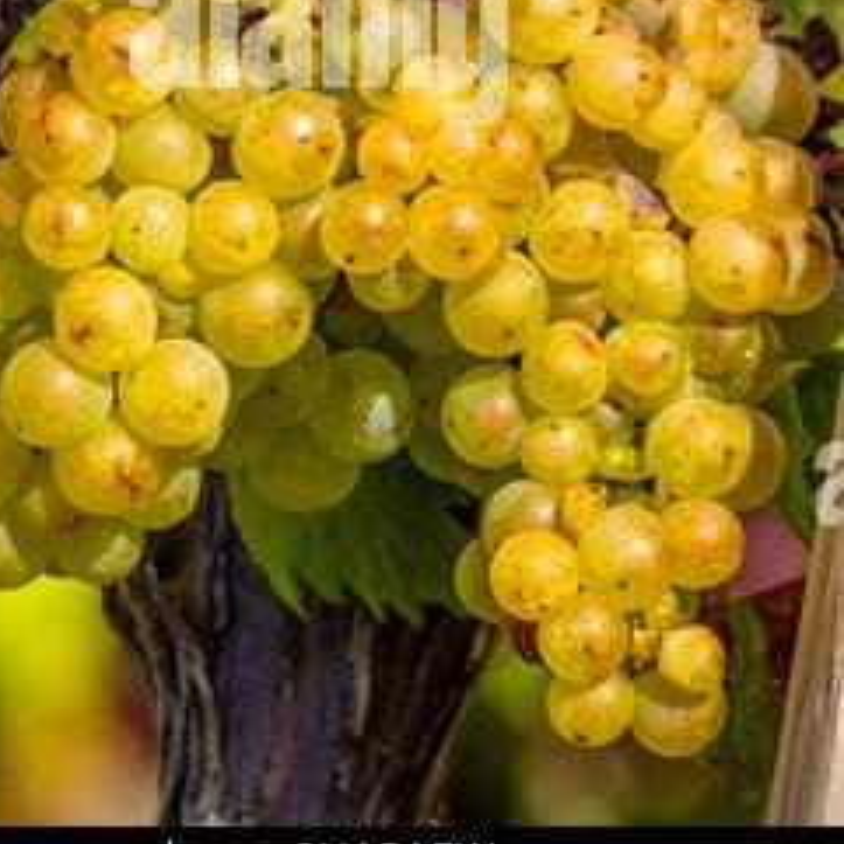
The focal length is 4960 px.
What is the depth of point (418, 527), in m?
0.710
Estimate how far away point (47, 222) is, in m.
0.626
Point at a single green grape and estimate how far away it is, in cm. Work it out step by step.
Position in the image: (257, 316)
Edges: (201, 330), (313, 302)
Span in pixels = √((313 - 201)² + (330 - 302)²) = 115 px
Actual span ≈ 1.5 cm
Distance = focal length · actual span / span in pixels = 4960 · 1.5 / 115 = 64.7 cm
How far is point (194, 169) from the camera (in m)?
0.631
